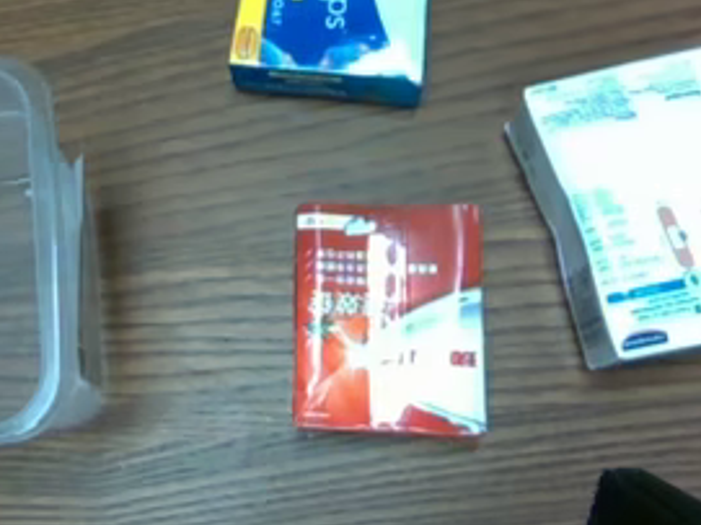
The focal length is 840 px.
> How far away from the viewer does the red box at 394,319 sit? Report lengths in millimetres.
Its depth is about 327 millimeters.
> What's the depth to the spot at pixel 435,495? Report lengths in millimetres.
The spot at pixel 435,495 sits about 343 millimeters away.
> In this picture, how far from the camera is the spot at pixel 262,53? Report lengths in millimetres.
The camera is 353 millimeters from the spot at pixel 262,53.
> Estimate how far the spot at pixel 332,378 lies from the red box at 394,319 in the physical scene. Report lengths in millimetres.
My estimate is 32 millimeters.
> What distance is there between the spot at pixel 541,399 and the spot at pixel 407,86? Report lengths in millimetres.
They're about 136 millimeters apart.
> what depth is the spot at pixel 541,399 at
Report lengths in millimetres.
That's 352 millimeters.
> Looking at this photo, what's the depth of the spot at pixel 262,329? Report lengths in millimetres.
About 355 millimeters from the camera.
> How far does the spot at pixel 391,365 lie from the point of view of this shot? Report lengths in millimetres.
Around 323 millimeters.
